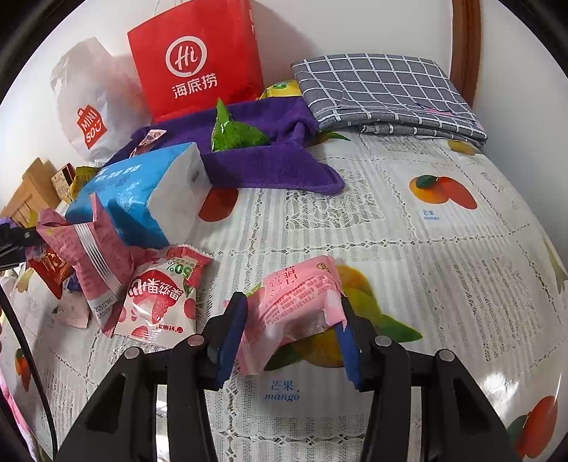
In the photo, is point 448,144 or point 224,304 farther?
point 448,144

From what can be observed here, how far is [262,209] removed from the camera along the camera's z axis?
18.6 centimetres

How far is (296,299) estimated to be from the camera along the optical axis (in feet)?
0.311

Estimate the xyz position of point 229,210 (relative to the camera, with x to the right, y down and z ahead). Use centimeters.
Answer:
(-4.8, -1.8, 19.2)

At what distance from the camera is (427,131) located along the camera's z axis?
26.0 cm

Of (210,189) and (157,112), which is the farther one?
(157,112)

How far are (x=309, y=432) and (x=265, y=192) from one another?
184 mm

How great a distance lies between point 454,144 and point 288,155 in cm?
28.4

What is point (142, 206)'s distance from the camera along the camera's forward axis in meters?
0.129

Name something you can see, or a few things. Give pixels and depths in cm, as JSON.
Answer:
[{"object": "small pink crinkly packet", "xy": [296, 299], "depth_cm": 9.5}]

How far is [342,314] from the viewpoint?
8.4 cm

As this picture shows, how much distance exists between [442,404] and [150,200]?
0.596 feet

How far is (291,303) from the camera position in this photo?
0.095 m

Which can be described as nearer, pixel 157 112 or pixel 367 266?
pixel 367 266

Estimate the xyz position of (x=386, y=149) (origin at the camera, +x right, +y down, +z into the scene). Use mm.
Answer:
(126, -103, 242)

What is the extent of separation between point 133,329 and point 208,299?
0.059 m

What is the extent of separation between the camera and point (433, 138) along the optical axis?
0.868 feet

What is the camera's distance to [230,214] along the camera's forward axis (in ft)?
0.616
